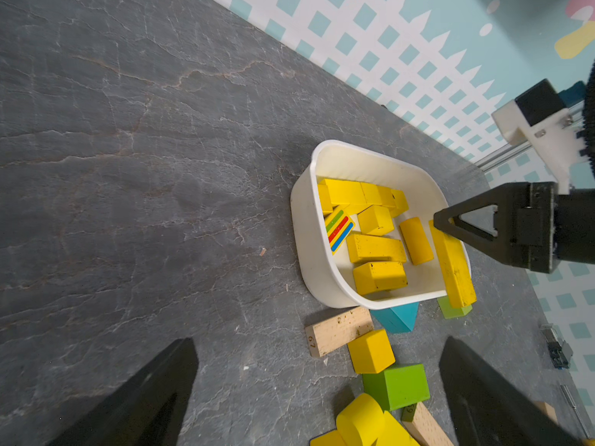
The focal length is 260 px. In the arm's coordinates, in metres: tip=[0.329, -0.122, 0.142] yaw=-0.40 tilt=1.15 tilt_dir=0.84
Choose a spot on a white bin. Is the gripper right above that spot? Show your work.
White bin: at (341, 160)
Going straight down, the gripper lands at: (211, 370)
Offset right in the picture ≈ 0.092 m
Offset up in the picture ≈ 0.198 m
Picture right, in the arm's axes = (cos(yaw), sin(yaw)) = (cos(-0.40), sin(-0.40)) = (0.921, -0.389)
Picture up, in the arm's axes = (-sin(yaw), cos(yaw)) = (0.389, 0.921)
Move = offset right × picture right + offset up × picture up = 0.092 × (0.921, -0.389) + 0.198 × (0.389, 0.921) = (0.162, 0.147) m
New position = tip + move = (0.329, -0.122) + (0.162, 0.147) = (0.491, 0.025) m
Distance to move = √(0.162² + 0.147²) = 0.219 m
Lined up (within 0.02 m)? 0.219 ≥ 0.02, so no
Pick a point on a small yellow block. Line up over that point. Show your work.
Small yellow block: at (413, 232)
Going straight down, the gripper lands at: (211, 370)
Offset right in the picture ≈ 0.246 m
Offset up in the picture ≈ 0.167 m
Picture right, in the arm's axes = (cos(yaw), sin(yaw)) = (cos(-0.40), sin(-0.40)) = (0.921, -0.389)
Picture up, in the arm's axes = (-sin(yaw), cos(yaw)) = (0.389, 0.921)
Move = offset right × picture right + offset up × picture up = 0.246 × (0.921, -0.389) + 0.167 × (0.389, 0.921) = (0.292, 0.058) m
New position = tip + move = (0.329, -0.122) + (0.292, 0.058) = (0.621, -0.064) m
Distance to move = √(0.292² + 0.058²) = 0.298 m
Lined up before moving (within 0.02 m)? 0.298 ≥ 0.02, so no
